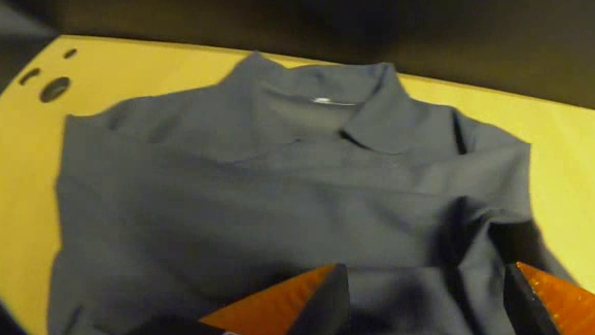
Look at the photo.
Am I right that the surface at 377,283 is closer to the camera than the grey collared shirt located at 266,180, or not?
yes
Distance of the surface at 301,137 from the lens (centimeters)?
32.0 cm
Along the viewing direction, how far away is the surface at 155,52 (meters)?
0.423 m
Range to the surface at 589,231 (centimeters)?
24.3 cm
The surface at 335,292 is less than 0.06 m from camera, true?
no
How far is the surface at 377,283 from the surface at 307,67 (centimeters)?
26.9 cm
